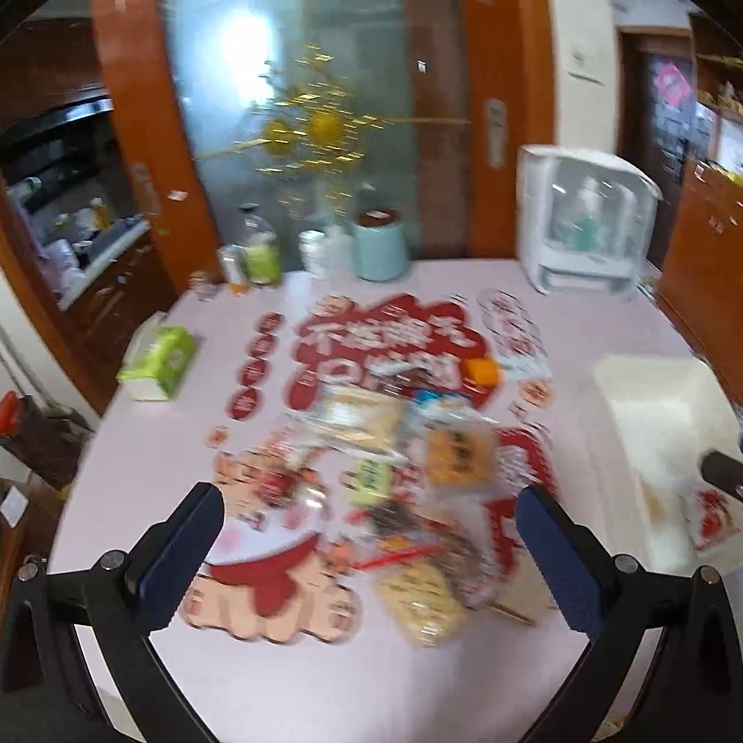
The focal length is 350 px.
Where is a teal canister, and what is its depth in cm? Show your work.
Pixel: (381, 251)
Endpoints: (354, 246), (406, 244)
Apparent size = √((406 - 354)² + (246 - 244)²) = 52 px
Actual size ≈ 10.3 cm
Distance from the camera = focal length × actual size / apparent size = 350 × 10.3 / 52 = 69.3 cm
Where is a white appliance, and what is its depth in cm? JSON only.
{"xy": [587, 215], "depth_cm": 50.8}
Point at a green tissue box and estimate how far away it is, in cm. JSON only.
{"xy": [159, 357], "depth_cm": 51.7}
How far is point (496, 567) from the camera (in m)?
0.317
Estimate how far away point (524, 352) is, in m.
0.526
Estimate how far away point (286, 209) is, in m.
0.712
